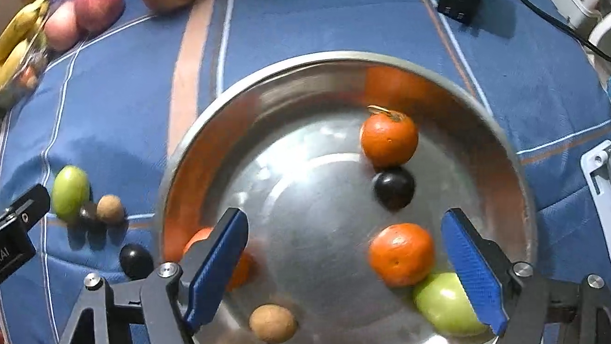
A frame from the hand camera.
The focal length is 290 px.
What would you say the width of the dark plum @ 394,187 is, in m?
0.026 m

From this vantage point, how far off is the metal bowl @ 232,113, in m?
0.178 m

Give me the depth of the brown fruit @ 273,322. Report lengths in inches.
5.2 in

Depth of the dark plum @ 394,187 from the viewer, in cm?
16.6 cm

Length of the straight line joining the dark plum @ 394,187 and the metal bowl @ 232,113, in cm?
11.4 cm

